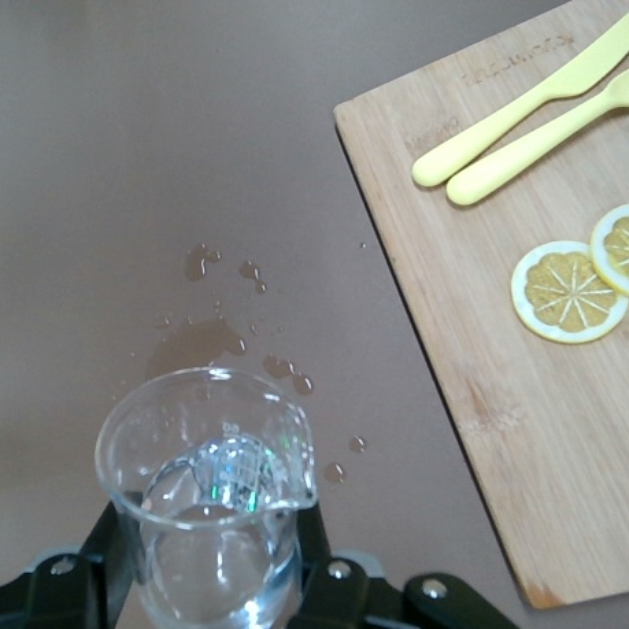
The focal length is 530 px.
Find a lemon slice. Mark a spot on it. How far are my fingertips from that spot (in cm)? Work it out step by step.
Where the fingertips would meet: pixel (217, 524), depth ≈ 16.4 cm
Lemon slice: pixel (565, 302), depth ≈ 28.8 cm
Forward = object depth − fingertip depth = 28.8 − 16.4 = 12.4 cm
Right of the fingertips ≈ 18.2 cm
Down from the fingertips ≈ -7.6 cm
Straight-line distance = √(forward² + right² + down²) = √(12.4² + 18.2² + (-7.6)²) = 23.3 cm
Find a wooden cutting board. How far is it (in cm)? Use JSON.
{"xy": [573, 430], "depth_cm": 27.3}
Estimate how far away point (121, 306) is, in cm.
40.3
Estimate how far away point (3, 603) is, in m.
0.111
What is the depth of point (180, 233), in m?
0.405
